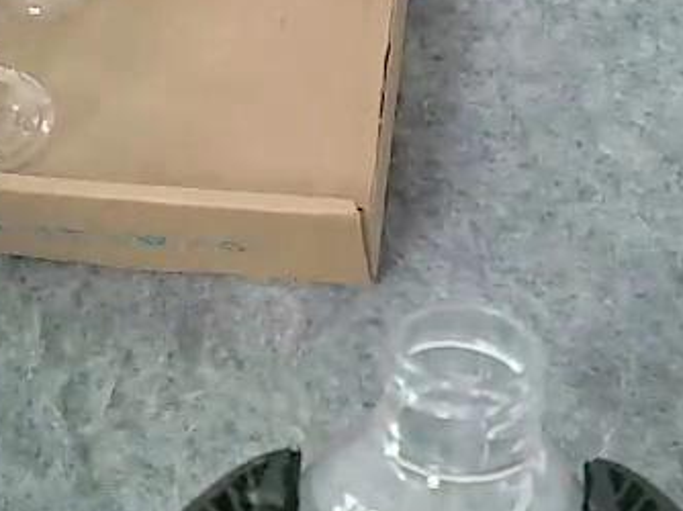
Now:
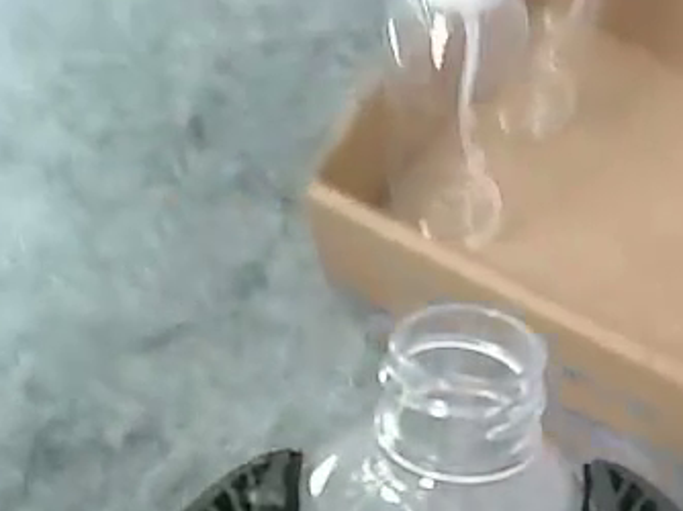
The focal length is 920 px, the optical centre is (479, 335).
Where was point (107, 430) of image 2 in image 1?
out of view
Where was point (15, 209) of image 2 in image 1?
out of view
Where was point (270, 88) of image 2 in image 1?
out of view
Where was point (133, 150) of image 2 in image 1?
out of view
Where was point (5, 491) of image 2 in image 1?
out of view
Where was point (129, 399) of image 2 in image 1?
out of view
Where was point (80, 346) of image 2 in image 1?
out of view
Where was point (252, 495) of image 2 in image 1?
on the gripper
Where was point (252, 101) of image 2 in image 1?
out of view
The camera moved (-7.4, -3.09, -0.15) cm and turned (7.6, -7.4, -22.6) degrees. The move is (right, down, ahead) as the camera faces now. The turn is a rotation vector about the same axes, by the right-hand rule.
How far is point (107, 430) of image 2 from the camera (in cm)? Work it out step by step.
Match in image 1: out of view, so can't triangulate
Depth by eye ≈ 28.6 cm
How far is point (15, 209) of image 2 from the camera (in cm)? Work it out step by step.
Match in image 1: out of view, so can't triangulate
Depth by eye ≈ 31.6 cm
